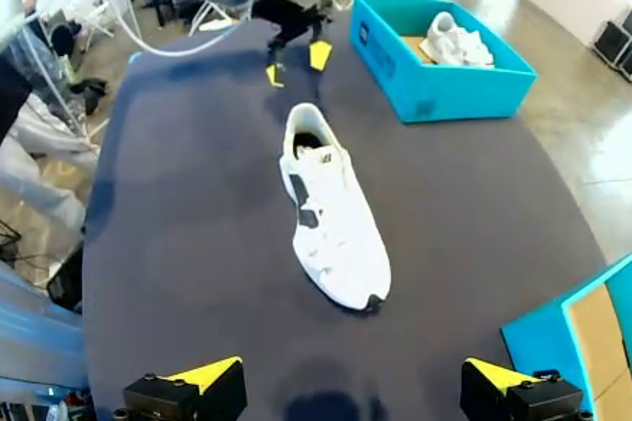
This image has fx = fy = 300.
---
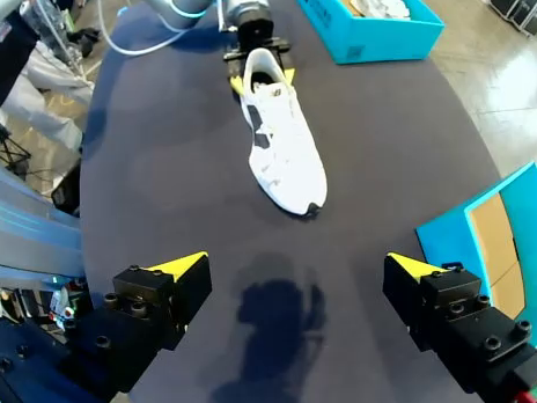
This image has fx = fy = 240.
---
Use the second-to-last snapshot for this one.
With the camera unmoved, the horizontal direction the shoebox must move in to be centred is left.
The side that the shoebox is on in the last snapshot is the right.
